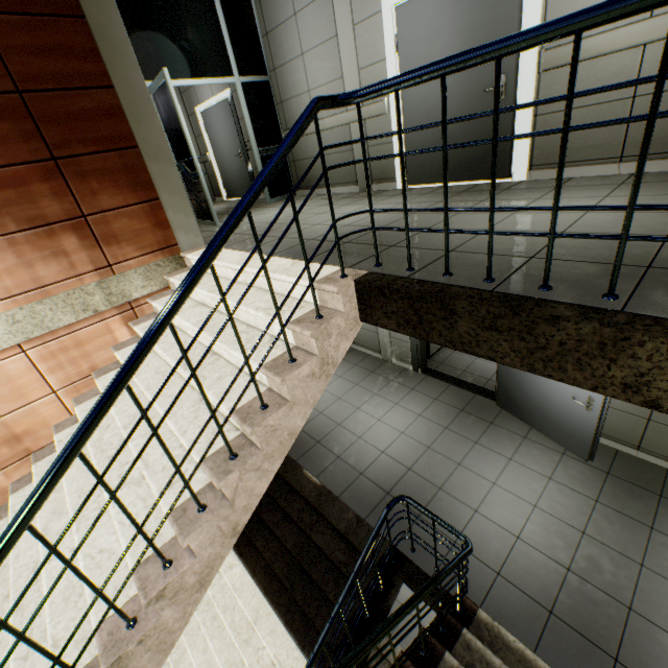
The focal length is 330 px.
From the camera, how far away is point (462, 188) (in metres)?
4.22

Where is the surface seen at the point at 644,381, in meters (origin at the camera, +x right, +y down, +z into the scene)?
(1.12, 0.17, 1.21)

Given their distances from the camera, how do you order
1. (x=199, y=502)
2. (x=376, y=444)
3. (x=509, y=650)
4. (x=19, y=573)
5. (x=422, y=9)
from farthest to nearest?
(x=376, y=444) > (x=422, y=9) > (x=509, y=650) > (x=19, y=573) > (x=199, y=502)

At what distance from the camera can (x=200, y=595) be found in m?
1.91

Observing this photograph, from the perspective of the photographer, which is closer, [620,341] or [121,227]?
[620,341]

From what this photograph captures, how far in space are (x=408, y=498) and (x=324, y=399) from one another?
3318 millimetres

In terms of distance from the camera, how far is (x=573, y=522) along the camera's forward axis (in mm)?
3883

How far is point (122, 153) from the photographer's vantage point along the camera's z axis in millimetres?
3326

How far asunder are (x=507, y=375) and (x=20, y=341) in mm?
5985

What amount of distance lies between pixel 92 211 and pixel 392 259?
3.02 metres

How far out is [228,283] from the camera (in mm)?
3131

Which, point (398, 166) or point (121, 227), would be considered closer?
point (121, 227)

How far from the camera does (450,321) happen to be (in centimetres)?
172

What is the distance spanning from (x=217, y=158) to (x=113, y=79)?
19.6 feet

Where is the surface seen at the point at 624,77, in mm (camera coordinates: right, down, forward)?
(2625, -2314, 3016)

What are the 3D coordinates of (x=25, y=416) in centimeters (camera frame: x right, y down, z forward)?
(-307, 82, 332)

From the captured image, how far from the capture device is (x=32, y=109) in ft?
9.32

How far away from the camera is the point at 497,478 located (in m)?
4.52

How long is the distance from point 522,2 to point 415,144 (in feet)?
5.50

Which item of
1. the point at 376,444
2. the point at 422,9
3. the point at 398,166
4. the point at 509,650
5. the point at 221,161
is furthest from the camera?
the point at 221,161

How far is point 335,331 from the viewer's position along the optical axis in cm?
212

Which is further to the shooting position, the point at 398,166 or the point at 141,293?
the point at 398,166

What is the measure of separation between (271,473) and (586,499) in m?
4.17
